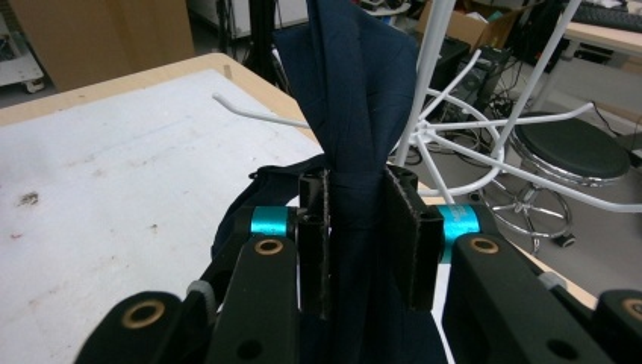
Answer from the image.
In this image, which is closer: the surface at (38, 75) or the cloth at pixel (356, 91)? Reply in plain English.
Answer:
Closer: the cloth at pixel (356, 91)
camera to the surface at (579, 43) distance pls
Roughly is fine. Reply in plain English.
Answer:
52 inches.
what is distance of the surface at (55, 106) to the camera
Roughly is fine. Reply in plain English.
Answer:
The surface at (55, 106) sits about 21 inches away.
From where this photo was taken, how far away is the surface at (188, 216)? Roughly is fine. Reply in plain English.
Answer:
It's roughly 15 inches from the lens.
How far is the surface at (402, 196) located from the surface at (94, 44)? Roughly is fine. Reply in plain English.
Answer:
That's roughly 83 inches.
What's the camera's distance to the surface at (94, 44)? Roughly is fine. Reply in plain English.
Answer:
66 inches, roughly.
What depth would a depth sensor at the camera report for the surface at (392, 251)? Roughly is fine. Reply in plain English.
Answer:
Its depth is about 4 inches.
